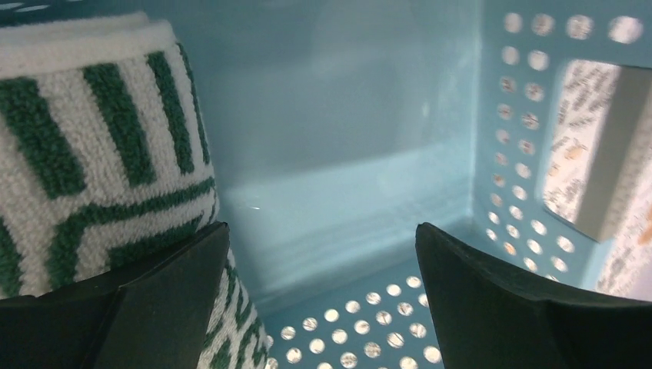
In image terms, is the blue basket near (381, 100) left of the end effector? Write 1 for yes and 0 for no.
0
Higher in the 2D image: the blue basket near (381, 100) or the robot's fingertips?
the blue basket near (381, 100)
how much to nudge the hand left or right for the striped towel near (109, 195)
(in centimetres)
6.2 cm to the left
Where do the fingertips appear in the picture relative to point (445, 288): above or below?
above
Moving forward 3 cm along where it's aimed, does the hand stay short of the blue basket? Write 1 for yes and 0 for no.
1
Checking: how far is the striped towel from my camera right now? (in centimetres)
about 9.7 cm
